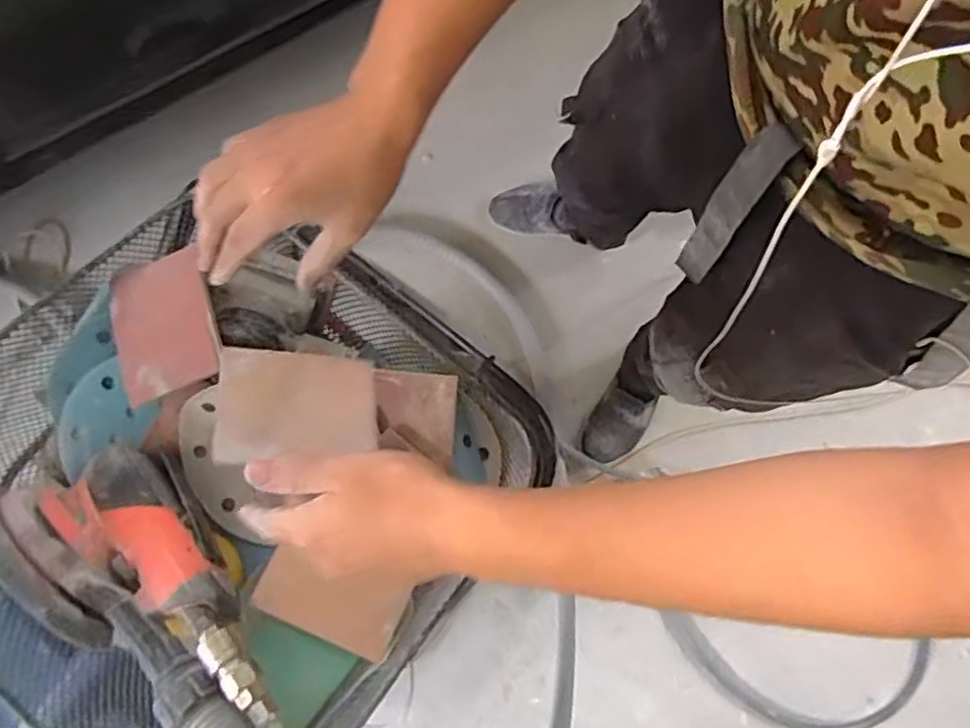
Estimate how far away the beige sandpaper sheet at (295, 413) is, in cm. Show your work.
Opposite edges: (215, 406), (376, 406)
Real size ≈ 10.8 cm
Apparent size = 376 - 215 = 161 px
Focal length ≈ 700 px
Depth = focal length · real size / apparent size = 700 · 10.8 / 161 = 47.0 cm
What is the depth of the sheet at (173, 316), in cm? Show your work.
Opposite edges: (149, 262), (180, 389)
Real size ≈ 9.4 cm
Apparent size = √((180 - 149)² + (389 - 262)²) = 131 px
Depth = focal length · real size / apparent size = 700 · 9.4 / 131 = 50.2 cm
